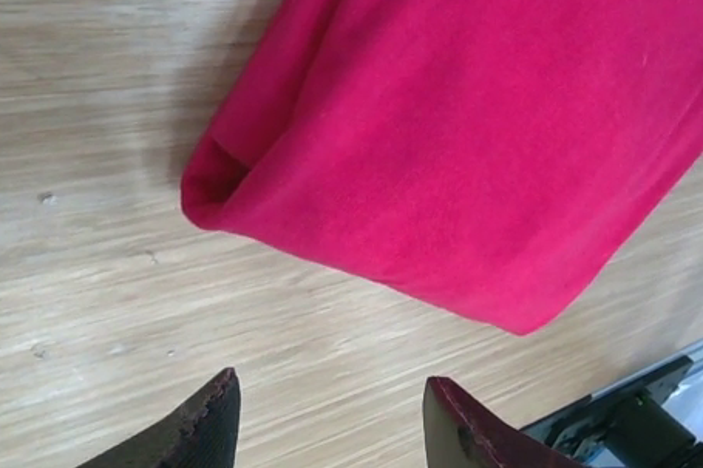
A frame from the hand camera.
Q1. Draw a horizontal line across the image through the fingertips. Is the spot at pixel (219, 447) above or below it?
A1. below

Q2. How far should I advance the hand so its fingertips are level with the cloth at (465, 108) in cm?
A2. 8.3 centimetres

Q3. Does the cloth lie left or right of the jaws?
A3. right

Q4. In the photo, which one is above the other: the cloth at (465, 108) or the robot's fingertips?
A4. the cloth at (465, 108)

